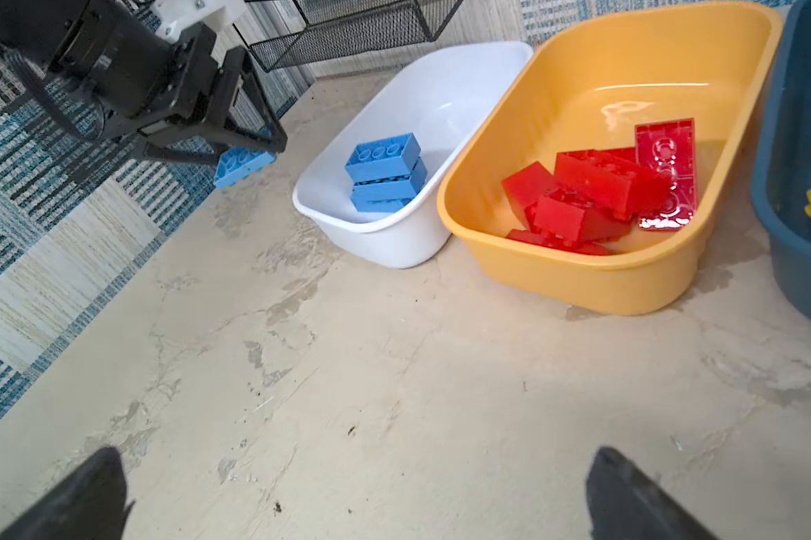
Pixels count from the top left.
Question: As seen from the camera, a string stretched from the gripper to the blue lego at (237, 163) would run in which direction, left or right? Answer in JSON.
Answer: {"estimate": "left"}

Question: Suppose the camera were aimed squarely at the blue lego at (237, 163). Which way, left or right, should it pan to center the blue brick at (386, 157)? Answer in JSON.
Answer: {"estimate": "right"}

